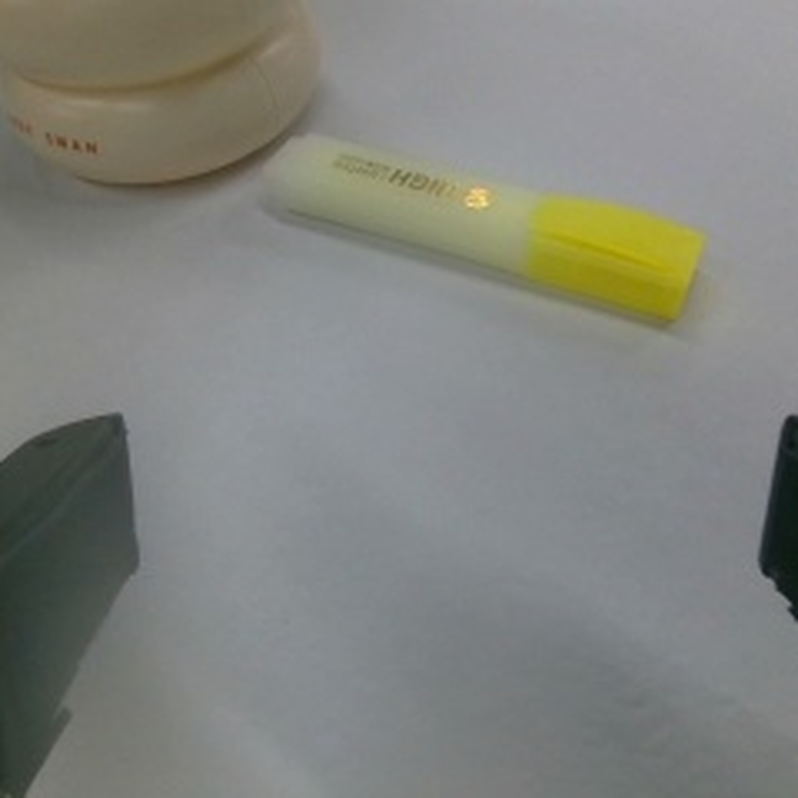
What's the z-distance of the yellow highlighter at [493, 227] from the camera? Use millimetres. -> 182 millimetres
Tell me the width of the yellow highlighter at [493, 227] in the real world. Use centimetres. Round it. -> 2 centimetres
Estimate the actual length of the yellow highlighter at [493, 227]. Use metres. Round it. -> 0.12 metres
